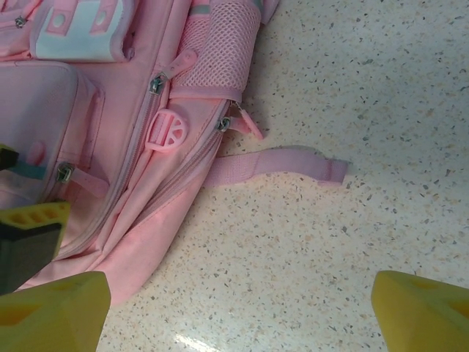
Suppose a robot must pull the student bag at (110, 110), not push it, so it lines up with the image centre. Which side of the student bag at (110, 110) should the gripper hold, right or left? right
Suppose the photo fades out column by column, beginning on the right. Is the student bag at (110, 110) gone before the middle of the picture? no
